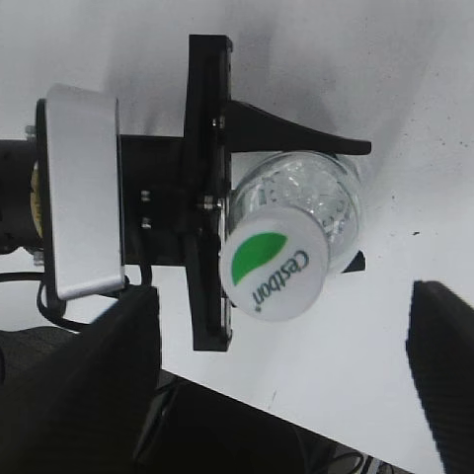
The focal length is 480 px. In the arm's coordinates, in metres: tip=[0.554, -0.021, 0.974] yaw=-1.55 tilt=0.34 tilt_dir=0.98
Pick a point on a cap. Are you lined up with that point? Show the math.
Cap: at (274, 263)
Going straight down, the gripper lands at: (301, 294)
Error right in the picture ≈ -0.008 m
Error up in the picture ≈ 0.009 m
Picture right, in the arm's axes = (cos(yaw), sin(yaw)) = (cos(-1.55), sin(-1.55)) = (0.021, -1.000)
Picture up, in the arm's axes = (-sin(yaw), cos(yaw)) = (1.000, 0.021)
Move = error right · picture right + error up · picture up = -0.008 · (0.021, -1.000) + 0.009 · (1.000, 0.021) = (0.009, 0.008) m
Target = tip + move = (0.554, -0.021) + (0.009, 0.008) = (0.563, -0.013) m
Distance to move = √(0.009² + 0.008²) = 0.012 m
Lined up (within 0.02 m)? 0.012 < 0.02, so yes
